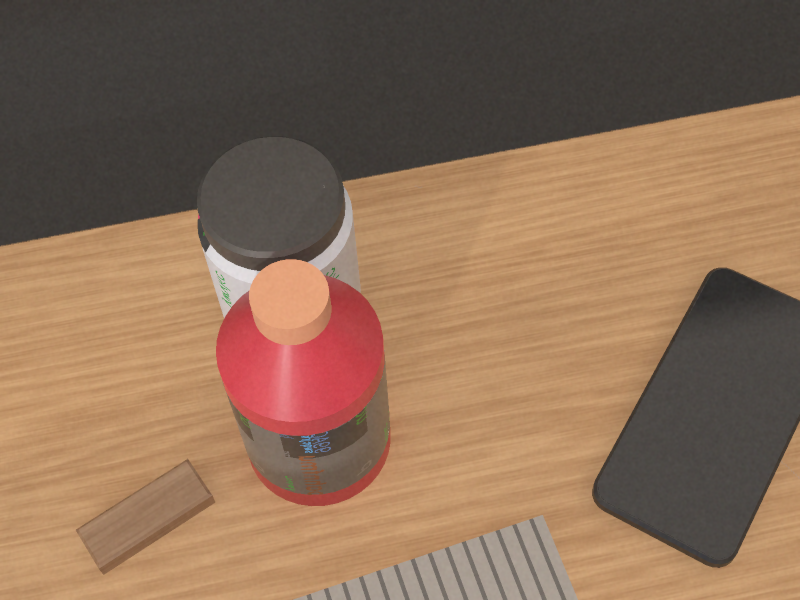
<question>Depth estimate for the block @ (145,516), please. In metres, please.</question>
<answer>0.556 meters</answer>
<question>Depth estimate for the phone @ (710,421), please. In metres, please.</question>
<answer>0.576 meters</answer>
<question>Depth estimate for the jar @ (274,214), please. In metres, please.</question>
<answer>0.534 meters</answer>
<question>Depth estimate for the bottle @ (307,383), please. In metres, please.</question>
<answer>0.480 meters</answer>
